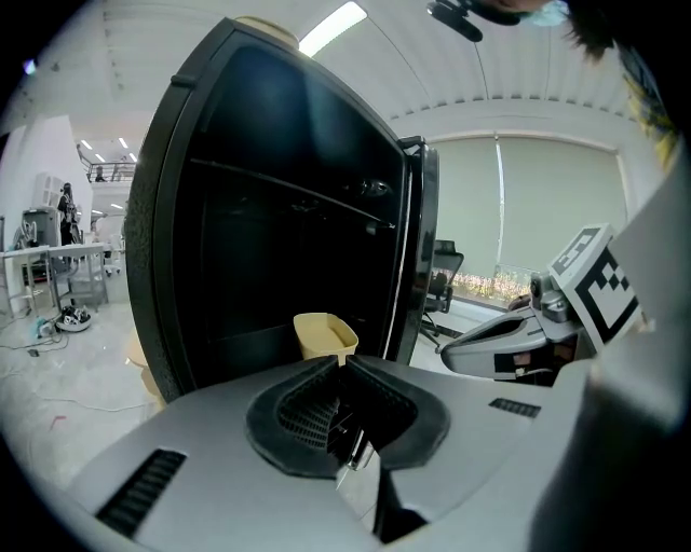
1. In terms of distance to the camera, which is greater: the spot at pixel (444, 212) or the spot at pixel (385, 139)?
the spot at pixel (444, 212)
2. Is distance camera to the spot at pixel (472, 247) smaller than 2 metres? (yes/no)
yes
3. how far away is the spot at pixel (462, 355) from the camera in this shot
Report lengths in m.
0.12 metres
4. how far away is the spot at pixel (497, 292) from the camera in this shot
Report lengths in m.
1.30 metres
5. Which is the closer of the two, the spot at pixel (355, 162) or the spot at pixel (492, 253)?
the spot at pixel (355, 162)
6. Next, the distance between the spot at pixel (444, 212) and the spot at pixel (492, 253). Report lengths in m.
0.65 metres
